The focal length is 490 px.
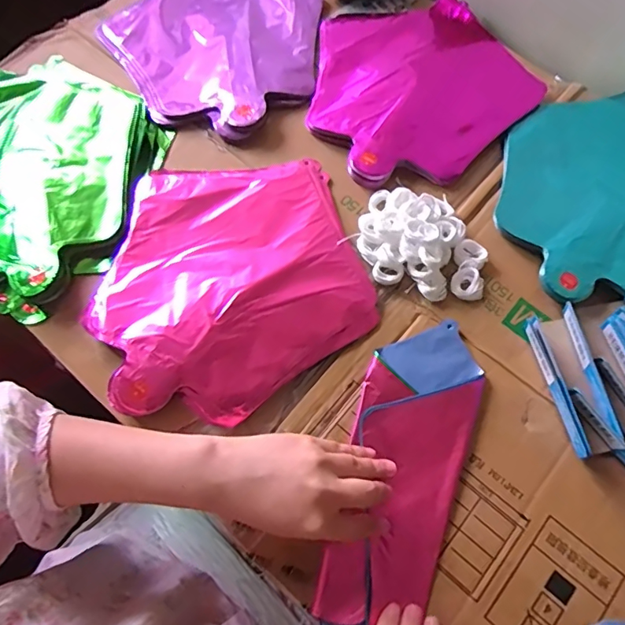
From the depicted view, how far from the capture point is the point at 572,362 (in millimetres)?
406

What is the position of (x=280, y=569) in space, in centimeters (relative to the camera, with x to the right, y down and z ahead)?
(-2.4, 19.3, 36.9)

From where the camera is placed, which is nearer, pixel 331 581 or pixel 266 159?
pixel 331 581

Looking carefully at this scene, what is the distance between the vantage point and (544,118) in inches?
20.08

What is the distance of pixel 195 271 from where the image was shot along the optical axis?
16.99 inches

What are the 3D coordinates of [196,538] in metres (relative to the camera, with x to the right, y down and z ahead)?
(-0.120, 0.234, 0.508)

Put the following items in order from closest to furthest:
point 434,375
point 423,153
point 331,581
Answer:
point 331,581 → point 434,375 → point 423,153

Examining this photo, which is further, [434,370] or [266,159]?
[266,159]

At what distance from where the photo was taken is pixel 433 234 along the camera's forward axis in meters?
0.425

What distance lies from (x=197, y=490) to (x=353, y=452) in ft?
0.402

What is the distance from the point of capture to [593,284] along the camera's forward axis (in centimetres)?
43.0

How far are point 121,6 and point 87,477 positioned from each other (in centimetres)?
53.2

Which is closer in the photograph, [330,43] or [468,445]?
[468,445]

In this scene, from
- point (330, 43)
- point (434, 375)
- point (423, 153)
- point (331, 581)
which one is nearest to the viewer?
point (331, 581)

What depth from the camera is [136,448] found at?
0.337m

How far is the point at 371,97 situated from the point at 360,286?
0.217 meters

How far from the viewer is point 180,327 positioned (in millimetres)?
412

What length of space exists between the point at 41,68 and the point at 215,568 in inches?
22.29

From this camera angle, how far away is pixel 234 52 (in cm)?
53.0

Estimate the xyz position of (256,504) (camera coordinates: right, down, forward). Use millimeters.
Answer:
(-37, 126, 323)

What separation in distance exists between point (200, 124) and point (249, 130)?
5.1cm

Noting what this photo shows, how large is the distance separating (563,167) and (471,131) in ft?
0.317

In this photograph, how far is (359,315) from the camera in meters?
0.427
